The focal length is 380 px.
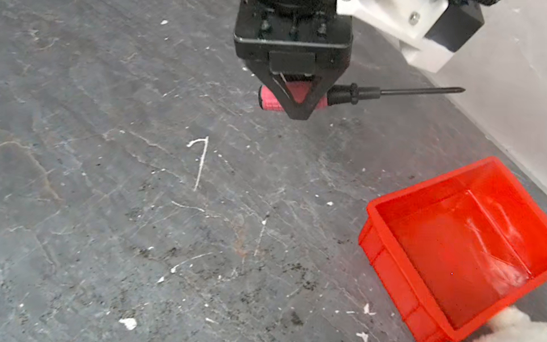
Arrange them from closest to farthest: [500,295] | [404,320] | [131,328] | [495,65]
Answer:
[131,328] < [404,320] < [500,295] < [495,65]

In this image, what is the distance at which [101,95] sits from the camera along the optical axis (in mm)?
451

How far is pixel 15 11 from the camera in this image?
504 mm

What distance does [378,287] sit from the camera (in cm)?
36.8

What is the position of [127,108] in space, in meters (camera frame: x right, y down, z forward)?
(-0.157, -0.065, 0.447)

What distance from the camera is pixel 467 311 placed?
36.2 centimetres

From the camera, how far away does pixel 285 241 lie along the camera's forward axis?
0.381 m

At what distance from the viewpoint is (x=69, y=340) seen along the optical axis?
31.3 centimetres

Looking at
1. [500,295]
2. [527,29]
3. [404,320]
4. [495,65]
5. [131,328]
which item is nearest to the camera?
[131,328]

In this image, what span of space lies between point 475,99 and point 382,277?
35.0 centimetres

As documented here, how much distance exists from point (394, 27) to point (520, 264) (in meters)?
0.331

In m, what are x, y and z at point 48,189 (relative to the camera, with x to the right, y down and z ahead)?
(-0.199, 0.015, 0.379)

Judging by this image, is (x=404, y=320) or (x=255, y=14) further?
(x=404, y=320)

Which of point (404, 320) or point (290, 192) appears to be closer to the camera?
point (404, 320)

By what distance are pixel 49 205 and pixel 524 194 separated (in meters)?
0.470

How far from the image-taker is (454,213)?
42.8cm

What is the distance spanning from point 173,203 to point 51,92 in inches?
7.22

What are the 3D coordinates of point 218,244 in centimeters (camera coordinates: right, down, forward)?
(-4.9, 6.4, 37.1)

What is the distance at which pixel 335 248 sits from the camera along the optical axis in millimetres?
384

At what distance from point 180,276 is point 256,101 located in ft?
0.732

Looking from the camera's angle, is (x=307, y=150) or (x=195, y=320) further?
(x=307, y=150)

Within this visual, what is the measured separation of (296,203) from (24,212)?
0.791 ft

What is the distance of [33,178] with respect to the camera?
1.260 feet
